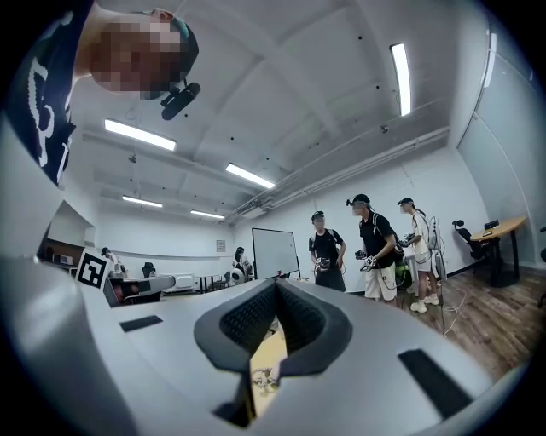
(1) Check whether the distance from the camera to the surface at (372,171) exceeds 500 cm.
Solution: no
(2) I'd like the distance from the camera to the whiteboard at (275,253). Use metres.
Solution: approximately 2.530 m
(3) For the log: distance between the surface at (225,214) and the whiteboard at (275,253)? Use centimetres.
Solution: approximately 393.5 cm
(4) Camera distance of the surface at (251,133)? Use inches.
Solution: approximately 106.7 in
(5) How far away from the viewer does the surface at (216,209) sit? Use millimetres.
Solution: approximately 5356 mm
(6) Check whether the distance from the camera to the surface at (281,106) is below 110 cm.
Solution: no
